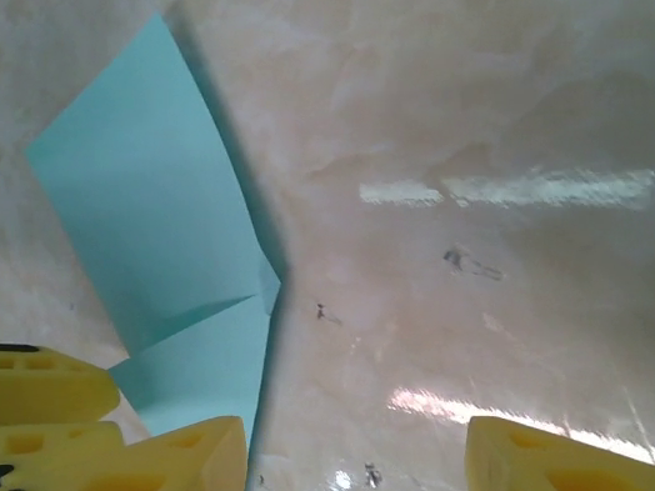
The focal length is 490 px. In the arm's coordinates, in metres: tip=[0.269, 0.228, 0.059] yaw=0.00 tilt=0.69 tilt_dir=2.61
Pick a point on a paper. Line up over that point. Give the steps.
Paper: at (133, 166)
Where the gripper would land: (463, 365)
Error right in the picture ≈ -0.142 m
Error up in the picture ≈ 0.058 m
Picture right, in the arm's axes = (cos(yaw), sin(yaw)) = (cos(0.00), sin(0.00)) = (1.000, 0.000)
Picture up, in the arm's axes = (-sin(yaw), cos(yaw)) = (0.000, 1.000)
Move = error right × picture right + error up × picture up = -0.142 × (1.000, 0.000) + 0.058 × (0.000, 1.000) = (-0.142, 0.058) m
New position = tip + move = (0.269, 0.228) + (-0.142, 0.058) = (0.127, 0.286) m
Length of the move = √((-0.142)² + 0.058²) = 0.153 m
Lined up before moving (within 0.02 m)? 0.153 ≥ 0.02, so no
